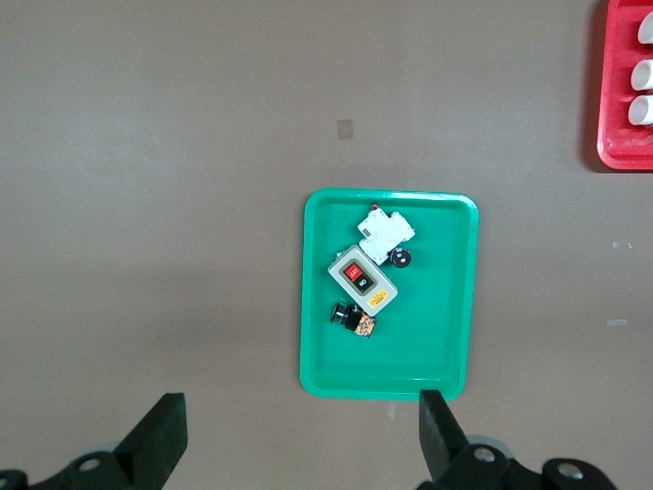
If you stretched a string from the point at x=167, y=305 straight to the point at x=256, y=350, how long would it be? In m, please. It comes to 0.162 metres.
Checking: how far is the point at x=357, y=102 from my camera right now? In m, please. 0.600 metres from the camera.
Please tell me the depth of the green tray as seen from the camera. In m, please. I'd say 0.635 metres.
